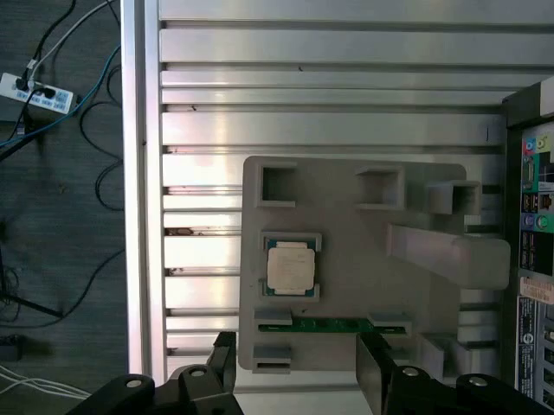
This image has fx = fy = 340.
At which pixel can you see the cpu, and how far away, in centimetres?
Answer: (290, 265), 32 centimetres
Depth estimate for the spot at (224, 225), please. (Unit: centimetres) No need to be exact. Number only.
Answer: 33
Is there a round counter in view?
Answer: No
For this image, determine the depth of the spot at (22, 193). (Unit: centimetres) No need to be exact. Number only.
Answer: 113
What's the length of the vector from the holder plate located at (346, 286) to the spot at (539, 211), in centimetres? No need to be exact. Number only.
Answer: 18
